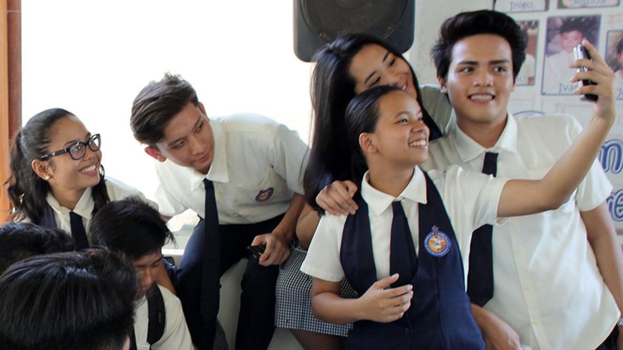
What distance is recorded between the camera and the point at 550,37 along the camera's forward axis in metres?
1.85

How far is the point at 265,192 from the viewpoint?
5.82ft

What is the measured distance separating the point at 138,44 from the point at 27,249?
142 centimetres

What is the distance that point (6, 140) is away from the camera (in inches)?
95.5

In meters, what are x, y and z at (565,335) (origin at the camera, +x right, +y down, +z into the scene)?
(0.58, 0.37, 1.30)

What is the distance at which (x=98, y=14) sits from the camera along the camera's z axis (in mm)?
2500

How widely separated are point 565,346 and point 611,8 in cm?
110

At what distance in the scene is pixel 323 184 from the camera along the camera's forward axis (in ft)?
4.46

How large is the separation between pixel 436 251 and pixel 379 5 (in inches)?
31.3

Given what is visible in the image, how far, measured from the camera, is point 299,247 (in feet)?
5.58

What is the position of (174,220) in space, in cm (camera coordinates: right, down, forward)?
(-60, 20, 252)

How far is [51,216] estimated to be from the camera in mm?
1605

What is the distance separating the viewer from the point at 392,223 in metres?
1.18

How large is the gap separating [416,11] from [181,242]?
133 centimetres

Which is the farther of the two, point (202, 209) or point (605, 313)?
point (202, 209)

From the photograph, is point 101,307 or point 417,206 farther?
point 417,206

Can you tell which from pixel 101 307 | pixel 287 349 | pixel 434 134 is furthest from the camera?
pixel 287 349

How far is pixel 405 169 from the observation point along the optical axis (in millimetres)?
1196

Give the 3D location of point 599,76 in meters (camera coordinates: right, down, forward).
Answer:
(0.54, -0.18, 1.07)

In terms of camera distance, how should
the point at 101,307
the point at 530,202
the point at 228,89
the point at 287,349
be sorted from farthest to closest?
the point at 228,89, the point at 287,349, the point at 530,202, the point at 101,307

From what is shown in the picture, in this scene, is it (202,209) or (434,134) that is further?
(202,209)

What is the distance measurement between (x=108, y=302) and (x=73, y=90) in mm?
1954

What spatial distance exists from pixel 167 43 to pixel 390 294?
1.74 m
